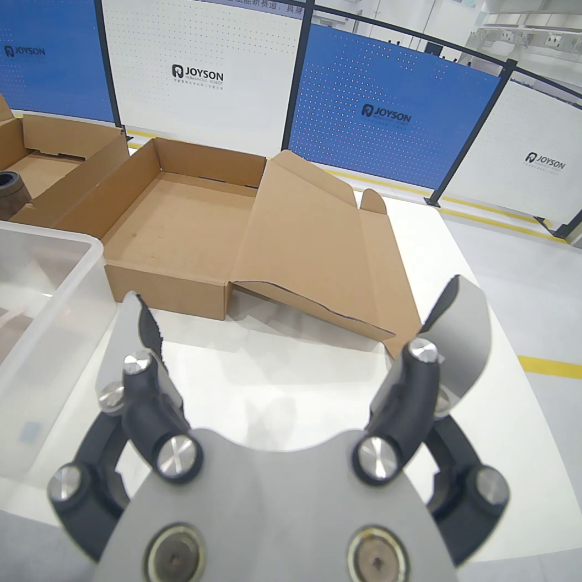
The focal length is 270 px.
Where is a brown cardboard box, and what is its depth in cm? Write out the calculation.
Position in the image: (181, 219)
Opposite edges: (80, 201), (402, 266)
Size in pixels = √((402 − 80)² + (266 − 201)²) = 328 px
Physical size ≈ 48.0 cm
Depth = focal length × physical size / size in pixels = 270 × 48.0 / 328 = 39.5 cm
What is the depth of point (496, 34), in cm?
210.2
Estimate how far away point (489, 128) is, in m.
1.94
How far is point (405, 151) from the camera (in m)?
2.17
